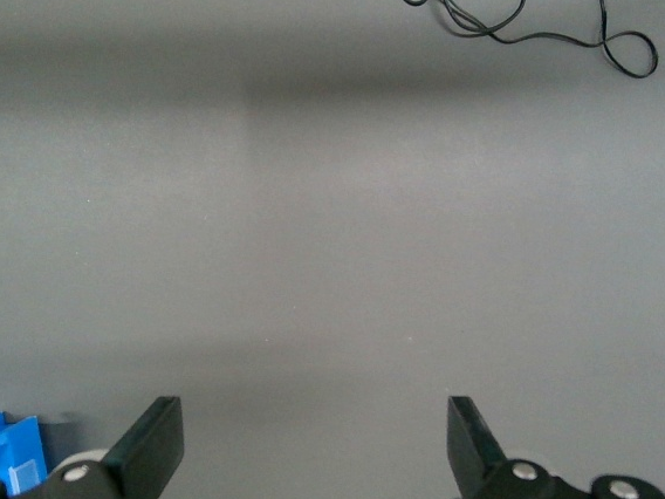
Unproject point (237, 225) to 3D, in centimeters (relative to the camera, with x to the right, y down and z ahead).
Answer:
(-12.5, -3.1, 59.6)

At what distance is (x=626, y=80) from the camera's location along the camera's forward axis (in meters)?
0.577

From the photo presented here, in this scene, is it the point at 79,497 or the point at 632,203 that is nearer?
the point at 79,497

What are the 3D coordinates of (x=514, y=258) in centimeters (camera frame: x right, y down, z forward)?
(24.1, 1.2, 59.6)

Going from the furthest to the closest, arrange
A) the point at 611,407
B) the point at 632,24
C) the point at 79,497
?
the point at 611,407 > the point at 632,24 > the point at 79,497

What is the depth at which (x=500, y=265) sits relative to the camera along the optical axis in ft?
1.958

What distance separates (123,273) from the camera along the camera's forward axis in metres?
0.602

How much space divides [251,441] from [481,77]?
1.874ft

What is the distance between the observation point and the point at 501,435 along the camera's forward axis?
61.2 cm

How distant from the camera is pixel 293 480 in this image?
62.0 centimetres

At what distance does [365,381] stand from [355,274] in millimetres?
145

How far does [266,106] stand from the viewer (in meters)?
0.585

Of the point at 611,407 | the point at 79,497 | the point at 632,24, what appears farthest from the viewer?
the point at 611,407

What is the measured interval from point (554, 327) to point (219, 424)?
47.2 cm

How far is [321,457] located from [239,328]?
21.0cm

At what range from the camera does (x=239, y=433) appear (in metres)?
0.617

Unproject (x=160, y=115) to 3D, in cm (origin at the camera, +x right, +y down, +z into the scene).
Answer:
(-22.2, -17.3, 58.7)

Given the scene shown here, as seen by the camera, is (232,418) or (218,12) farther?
(232,418)

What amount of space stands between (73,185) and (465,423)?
616 millimetres

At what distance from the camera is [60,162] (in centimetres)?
59.3

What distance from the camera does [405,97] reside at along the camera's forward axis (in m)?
0.583

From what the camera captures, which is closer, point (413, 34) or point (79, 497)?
point (79, 497)

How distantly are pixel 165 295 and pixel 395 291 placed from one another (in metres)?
0.305
